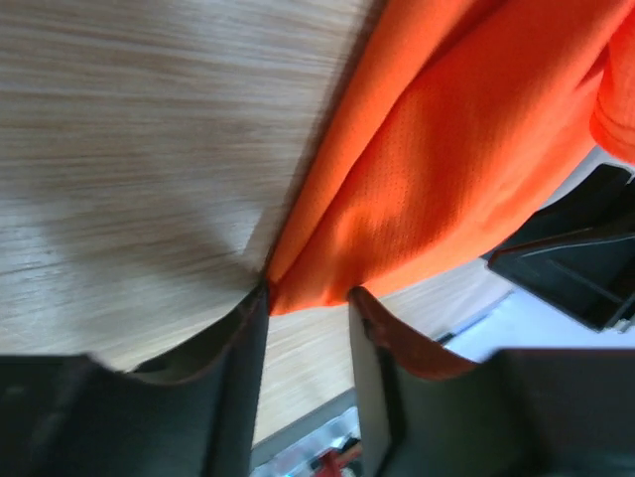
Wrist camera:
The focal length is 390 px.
A string stretched from the spot at pixel (149,353) to the orange shirt at (437,190) would measure 11.0 centimetres.
The depth of the spot at pixel (548,409) is 3.2 centimetres.
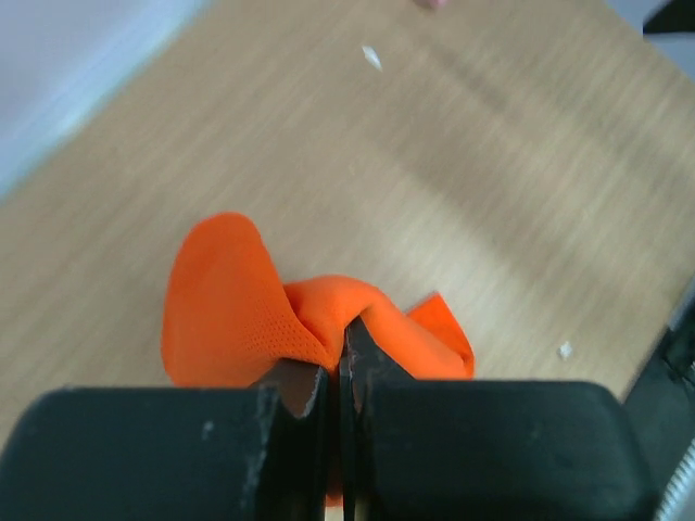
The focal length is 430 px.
A string stretched from the spot at pixel (198,113) to the spot at pixel (58,93) would measure 14.6 centimetres.
The depth of the spot at pixel (58,93) is 45.8 centimetres.
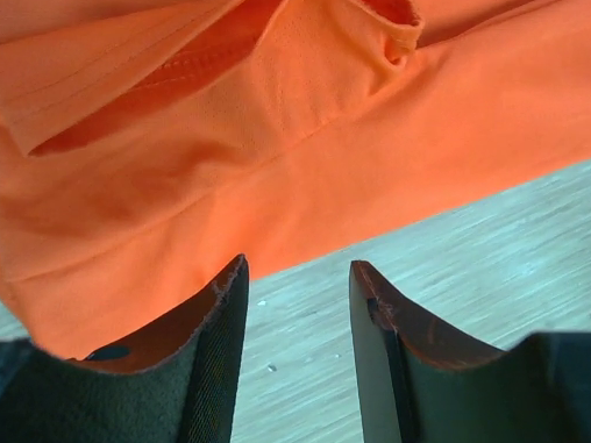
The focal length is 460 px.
A string stretched from the spot at pixel (585,70) to the sleeve at (230,79) would measure 20.3 centimetres.
The depth of the spot at pixel (585,70) is 24.8 centimetres.
